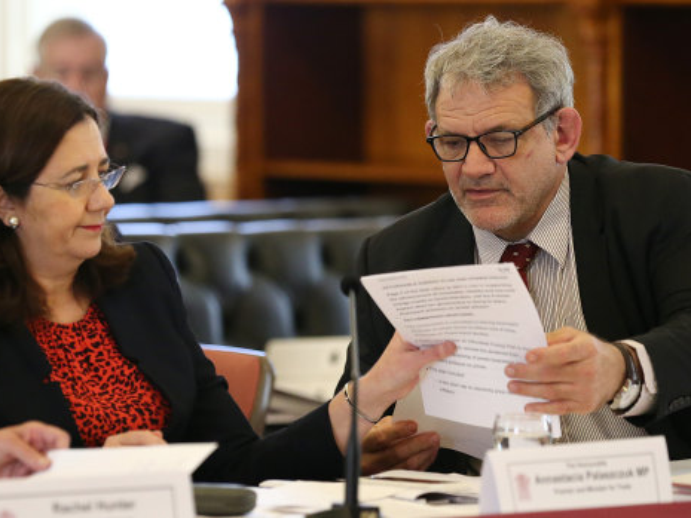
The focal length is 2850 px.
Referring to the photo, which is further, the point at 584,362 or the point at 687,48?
the point at 687,48

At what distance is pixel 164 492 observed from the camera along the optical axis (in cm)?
330

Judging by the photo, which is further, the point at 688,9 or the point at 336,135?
the point at 336,135

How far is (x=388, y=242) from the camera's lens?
221 inches

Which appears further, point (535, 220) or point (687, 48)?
point (687, 48)

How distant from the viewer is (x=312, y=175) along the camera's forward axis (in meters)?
12.2

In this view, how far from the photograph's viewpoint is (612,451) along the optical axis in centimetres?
362

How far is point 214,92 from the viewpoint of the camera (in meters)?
15.5

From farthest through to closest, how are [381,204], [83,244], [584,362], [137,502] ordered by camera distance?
[381,204] → [83,244] → [584,362] → [137,502]

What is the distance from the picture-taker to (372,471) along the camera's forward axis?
4876 millimetres

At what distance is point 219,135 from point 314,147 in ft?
9.47

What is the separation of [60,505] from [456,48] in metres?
2.05

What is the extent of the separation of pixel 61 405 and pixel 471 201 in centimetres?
85

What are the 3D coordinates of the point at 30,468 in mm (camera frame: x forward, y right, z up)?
(3858, -428, -284)

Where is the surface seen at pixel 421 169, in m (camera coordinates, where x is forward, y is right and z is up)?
(11.83, 0.31, 0.37)

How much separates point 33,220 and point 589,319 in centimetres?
102

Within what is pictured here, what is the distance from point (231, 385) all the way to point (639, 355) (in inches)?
51.0

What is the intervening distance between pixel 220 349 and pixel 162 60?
1001 centimetres

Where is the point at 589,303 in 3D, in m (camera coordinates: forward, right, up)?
(5.18, 0.44, -0.08)

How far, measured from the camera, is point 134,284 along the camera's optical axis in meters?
5.34

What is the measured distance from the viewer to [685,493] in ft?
13.0

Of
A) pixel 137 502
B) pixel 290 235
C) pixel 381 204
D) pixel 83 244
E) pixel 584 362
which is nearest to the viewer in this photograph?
pixel 137 502

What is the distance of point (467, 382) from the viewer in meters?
4.24
